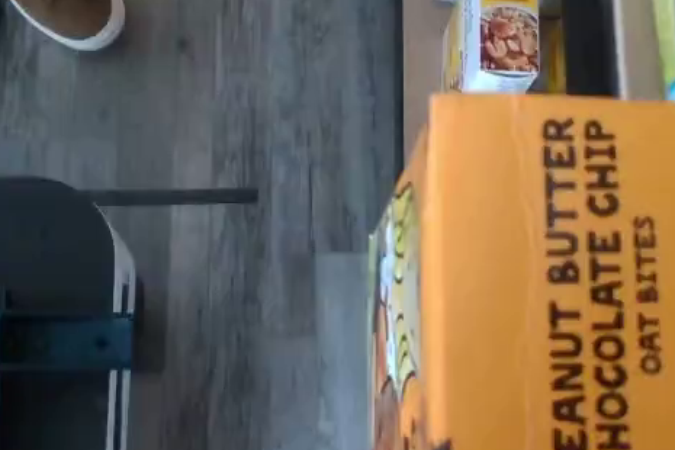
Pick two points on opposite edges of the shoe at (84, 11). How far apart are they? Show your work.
Real size ~ 12.2 cm
Endpoints: (18, 11), (124, 11)
Apparent size = 124 - 18 = 106 px
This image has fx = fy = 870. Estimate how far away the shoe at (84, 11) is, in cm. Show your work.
Depth = focal length * real size / apparent size = 870 * 12.2 / 106 = 100.1 cm
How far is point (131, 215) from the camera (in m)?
1.048
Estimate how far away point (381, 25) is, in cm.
114.4
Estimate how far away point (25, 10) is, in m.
1.045
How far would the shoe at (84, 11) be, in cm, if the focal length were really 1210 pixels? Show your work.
Depth = focal length * real size / apparent size = 1210 * 12.2 / 106 = 139.3 cm
